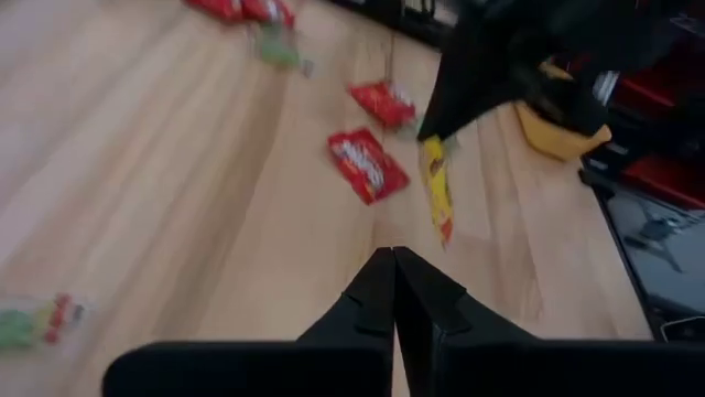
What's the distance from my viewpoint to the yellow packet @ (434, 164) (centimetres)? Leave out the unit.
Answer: 25.5
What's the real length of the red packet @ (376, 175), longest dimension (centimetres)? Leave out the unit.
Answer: 8.0
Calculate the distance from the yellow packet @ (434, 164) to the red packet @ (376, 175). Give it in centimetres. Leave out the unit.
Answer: 10.4
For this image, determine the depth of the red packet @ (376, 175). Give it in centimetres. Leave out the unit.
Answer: 35.3
